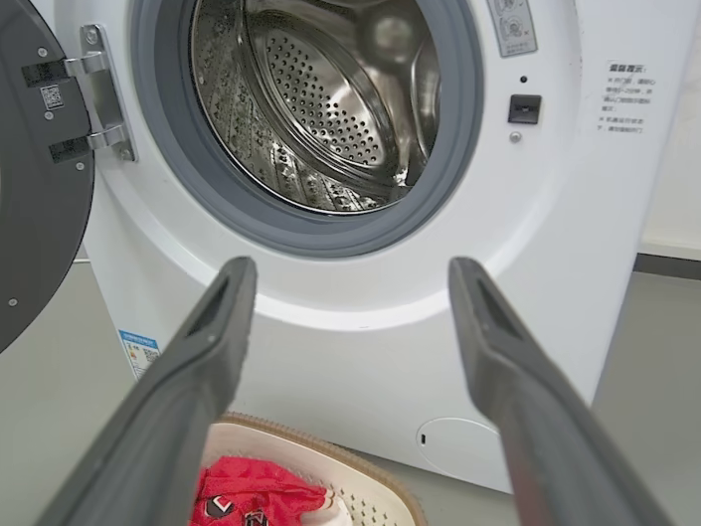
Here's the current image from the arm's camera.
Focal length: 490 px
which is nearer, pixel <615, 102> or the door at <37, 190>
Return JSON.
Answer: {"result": "pixel <615, 102>"}
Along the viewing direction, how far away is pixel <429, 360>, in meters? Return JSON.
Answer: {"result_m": 0.524}
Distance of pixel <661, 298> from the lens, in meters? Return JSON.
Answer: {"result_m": 0.935}
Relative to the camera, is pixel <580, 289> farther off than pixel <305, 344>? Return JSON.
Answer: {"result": false}
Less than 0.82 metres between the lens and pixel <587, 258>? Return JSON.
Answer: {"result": true}
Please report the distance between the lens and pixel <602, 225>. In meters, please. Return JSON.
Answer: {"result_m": 0.385}
